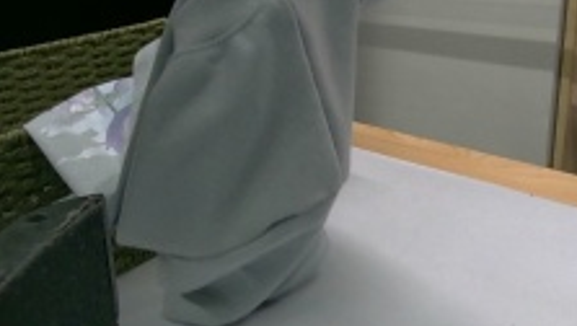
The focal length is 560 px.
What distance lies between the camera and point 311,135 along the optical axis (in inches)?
9.73

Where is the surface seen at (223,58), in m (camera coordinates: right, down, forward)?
(-0.026, -0.043, 0.234)

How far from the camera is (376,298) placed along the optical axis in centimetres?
34.4

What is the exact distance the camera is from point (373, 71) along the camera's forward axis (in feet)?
5.646

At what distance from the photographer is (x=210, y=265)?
28.9cm

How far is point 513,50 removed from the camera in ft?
4.587

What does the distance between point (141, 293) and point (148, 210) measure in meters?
0.123

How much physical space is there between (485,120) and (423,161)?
1.061 metres

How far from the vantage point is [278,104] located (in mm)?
242

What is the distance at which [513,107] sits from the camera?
4.765ft

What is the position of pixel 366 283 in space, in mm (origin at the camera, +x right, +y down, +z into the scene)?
(51, 78, 360)

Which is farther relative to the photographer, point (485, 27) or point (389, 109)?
point (389, 109)

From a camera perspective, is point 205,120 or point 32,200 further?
point 32,200

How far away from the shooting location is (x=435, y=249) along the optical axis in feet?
1.265

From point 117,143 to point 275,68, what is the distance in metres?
0.152

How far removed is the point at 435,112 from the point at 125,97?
4.487ft

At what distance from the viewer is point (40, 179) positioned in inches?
13.89

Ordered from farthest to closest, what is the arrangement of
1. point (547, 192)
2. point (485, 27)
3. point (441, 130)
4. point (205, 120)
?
point (441, 130) → point (485, 27) → point (547, 192) → point (205, 120)

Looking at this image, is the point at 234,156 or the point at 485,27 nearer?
the point at 234,156

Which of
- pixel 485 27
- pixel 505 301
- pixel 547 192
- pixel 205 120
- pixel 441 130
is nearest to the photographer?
pixel 205 120

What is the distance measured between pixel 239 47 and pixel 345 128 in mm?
59

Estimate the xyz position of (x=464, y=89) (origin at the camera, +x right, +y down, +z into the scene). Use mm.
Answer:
(492, -205, 1532)

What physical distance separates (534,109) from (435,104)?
28.9cm
